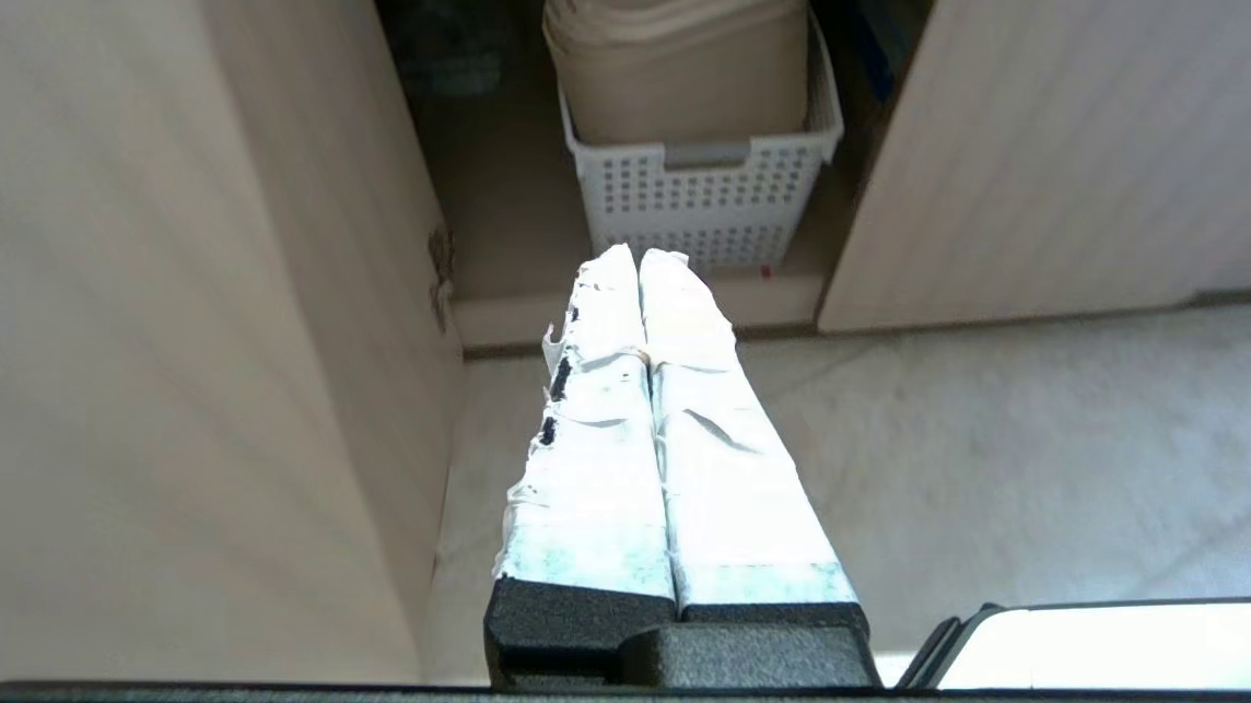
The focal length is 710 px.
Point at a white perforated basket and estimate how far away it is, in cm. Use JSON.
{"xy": [704, 201], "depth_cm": 71.9}
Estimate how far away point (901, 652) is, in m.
0.65
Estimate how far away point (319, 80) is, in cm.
45.3
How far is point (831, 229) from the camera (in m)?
0.79
